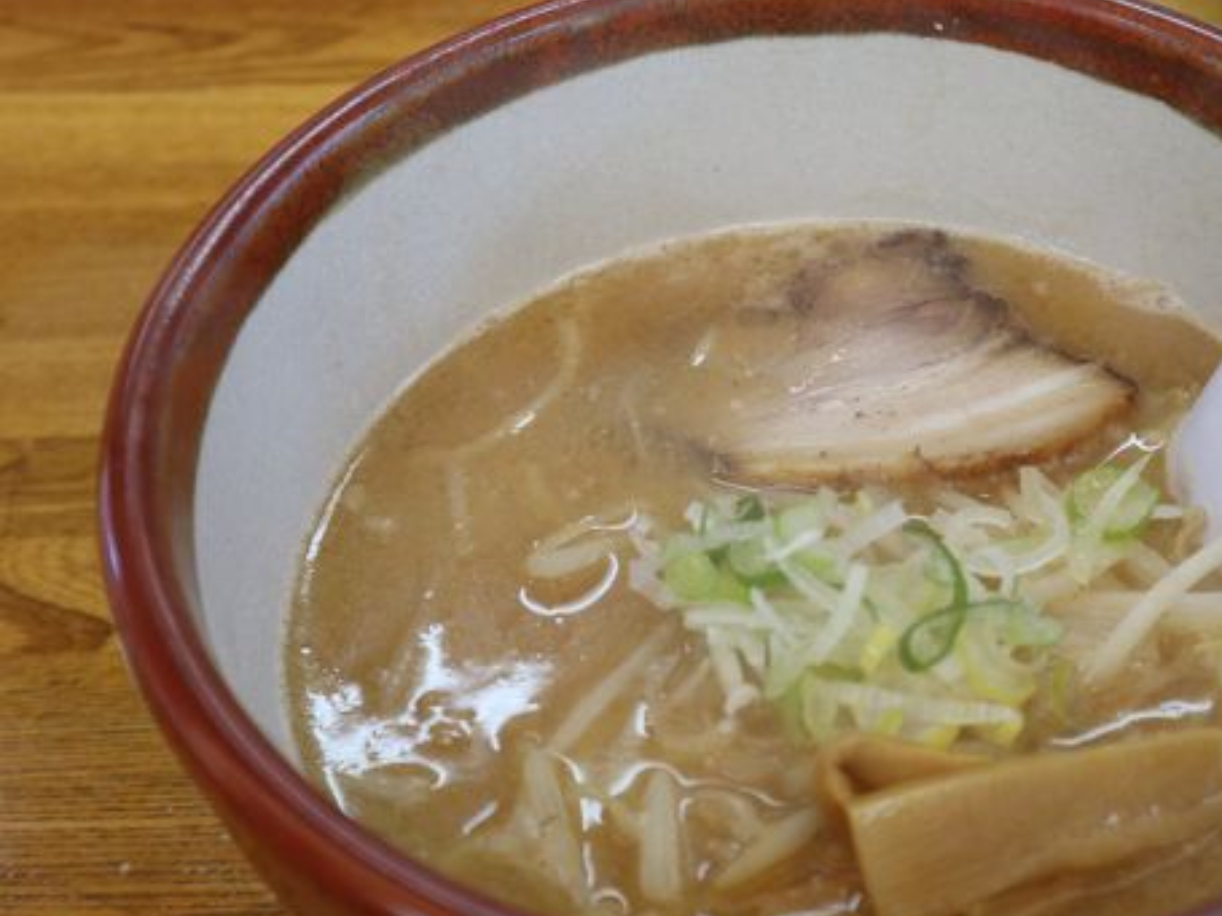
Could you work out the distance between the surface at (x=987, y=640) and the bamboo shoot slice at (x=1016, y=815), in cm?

3.0

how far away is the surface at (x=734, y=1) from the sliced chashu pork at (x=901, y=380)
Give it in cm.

6.0

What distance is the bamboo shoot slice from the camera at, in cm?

30.6

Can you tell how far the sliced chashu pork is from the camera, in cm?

37.7

